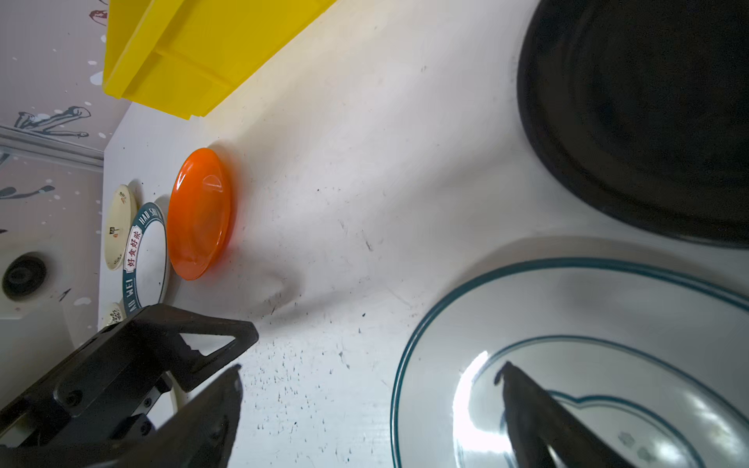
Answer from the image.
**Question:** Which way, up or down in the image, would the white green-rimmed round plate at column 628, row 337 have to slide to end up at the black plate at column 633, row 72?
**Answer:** up

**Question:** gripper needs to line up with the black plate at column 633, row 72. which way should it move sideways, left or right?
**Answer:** right

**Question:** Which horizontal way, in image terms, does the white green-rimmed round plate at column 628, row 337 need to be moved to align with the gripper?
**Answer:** left

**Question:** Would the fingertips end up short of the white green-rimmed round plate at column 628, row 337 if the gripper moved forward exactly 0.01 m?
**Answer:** yes

